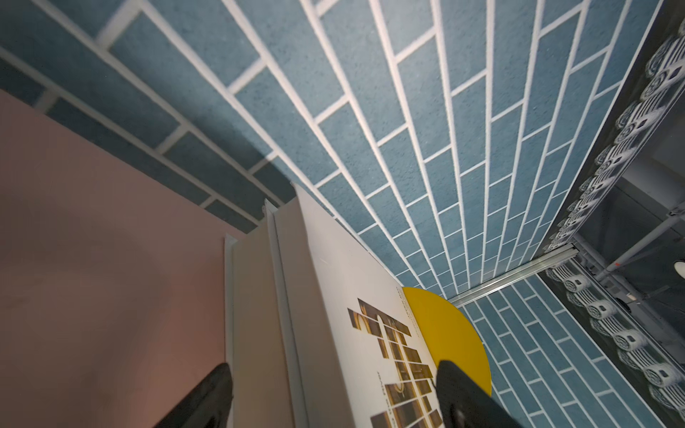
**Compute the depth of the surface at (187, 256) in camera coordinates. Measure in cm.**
15 cm.

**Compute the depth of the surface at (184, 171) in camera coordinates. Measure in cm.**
23 cm.

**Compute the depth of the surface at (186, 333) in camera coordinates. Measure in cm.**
13 cm.

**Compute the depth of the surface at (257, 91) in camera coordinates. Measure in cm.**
19 cm.

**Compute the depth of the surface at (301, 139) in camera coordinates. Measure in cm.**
23 cm.

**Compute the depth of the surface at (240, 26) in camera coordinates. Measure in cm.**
16 cm.

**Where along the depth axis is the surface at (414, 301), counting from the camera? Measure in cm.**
36 cm.

